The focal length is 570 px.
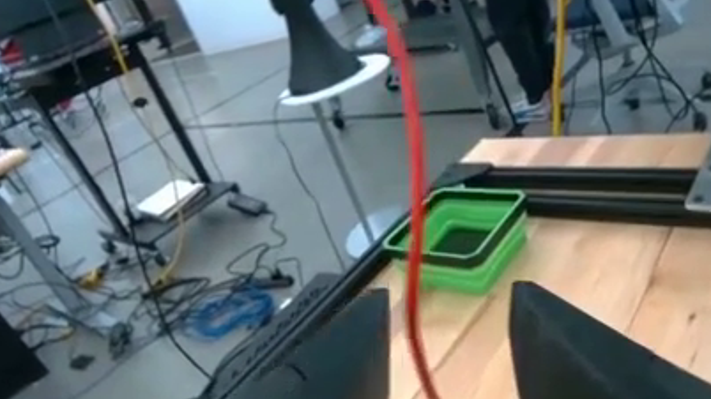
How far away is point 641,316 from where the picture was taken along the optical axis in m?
0.423

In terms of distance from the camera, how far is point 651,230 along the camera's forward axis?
0.507 meters

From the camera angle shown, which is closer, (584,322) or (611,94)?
(584,322)

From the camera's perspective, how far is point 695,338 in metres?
0.387

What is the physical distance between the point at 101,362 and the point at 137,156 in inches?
77.24

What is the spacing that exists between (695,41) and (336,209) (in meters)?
1.891

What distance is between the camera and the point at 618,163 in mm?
613

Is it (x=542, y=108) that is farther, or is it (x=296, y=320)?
(x=542, y=108)

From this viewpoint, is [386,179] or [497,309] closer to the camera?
[497,309]

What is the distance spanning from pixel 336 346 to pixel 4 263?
114.07 inches

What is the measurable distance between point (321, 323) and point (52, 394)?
6.420 feet

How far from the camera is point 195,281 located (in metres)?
2.438

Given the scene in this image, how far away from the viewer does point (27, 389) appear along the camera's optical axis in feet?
7.254

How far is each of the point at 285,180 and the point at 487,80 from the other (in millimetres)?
1155

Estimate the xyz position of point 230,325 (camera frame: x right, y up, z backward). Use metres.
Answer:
(-0.429, -0.442, -2.034)

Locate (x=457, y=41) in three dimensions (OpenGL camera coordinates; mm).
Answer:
(528, 813, -2926)

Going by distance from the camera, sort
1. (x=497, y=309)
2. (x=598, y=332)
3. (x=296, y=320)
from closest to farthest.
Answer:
(x=598, y=332) → (x=497, y=309) → (x=296, y=320)

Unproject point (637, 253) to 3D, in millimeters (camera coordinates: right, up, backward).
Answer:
(251, -48, -488)

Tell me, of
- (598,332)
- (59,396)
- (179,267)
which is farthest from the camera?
(179,267)

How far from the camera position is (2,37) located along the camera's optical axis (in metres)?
2.330

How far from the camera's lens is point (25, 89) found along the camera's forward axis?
96.16 inches

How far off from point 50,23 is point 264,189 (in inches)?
46.77

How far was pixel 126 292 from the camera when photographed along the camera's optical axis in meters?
2.604
